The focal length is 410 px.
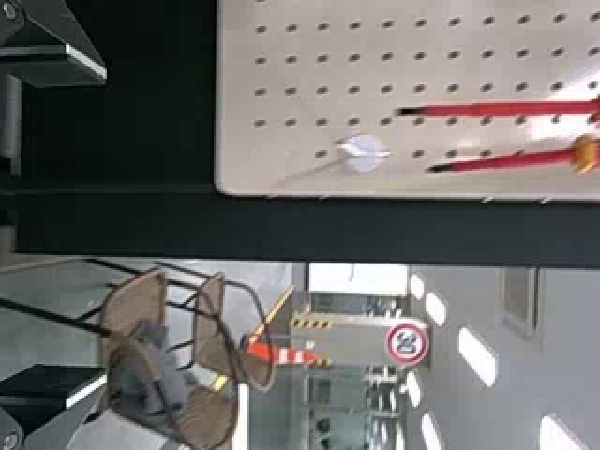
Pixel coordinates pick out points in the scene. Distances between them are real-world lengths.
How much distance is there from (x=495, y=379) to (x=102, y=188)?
13.786ft

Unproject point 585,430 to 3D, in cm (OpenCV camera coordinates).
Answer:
(184.2, 132.4, 261.1)

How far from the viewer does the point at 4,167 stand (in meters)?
0.464

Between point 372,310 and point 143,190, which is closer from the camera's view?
point 143,190

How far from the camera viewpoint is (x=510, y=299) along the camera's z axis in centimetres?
368.9

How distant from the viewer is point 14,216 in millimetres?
472

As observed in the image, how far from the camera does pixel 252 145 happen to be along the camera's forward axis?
388mm

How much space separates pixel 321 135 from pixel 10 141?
37.3 centimetres

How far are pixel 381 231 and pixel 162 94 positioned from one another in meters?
0.278

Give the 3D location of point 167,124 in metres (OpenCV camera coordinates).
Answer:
(-0.144, -0.110, 0.443)

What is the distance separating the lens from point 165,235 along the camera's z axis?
43.7 centimetres

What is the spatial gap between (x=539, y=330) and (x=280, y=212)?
3.549 m

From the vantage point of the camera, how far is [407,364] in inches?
211.34

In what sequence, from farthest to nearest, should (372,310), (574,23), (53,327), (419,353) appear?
(372,310)
(419,353)
(53,327)
(574,23)

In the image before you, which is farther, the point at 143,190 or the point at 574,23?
the point at 143,190

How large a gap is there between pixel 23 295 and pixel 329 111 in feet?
4.982

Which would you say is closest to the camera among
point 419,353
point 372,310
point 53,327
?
point 53,327

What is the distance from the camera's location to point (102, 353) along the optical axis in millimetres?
1235

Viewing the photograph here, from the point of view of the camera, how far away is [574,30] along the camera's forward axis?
13.71 inches

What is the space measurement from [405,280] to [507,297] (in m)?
2.046

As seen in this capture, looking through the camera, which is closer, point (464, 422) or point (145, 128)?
point (145, 128)

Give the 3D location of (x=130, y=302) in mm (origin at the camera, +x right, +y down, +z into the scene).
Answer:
(-574, 264, 1375)

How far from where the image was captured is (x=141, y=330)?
1.446 m
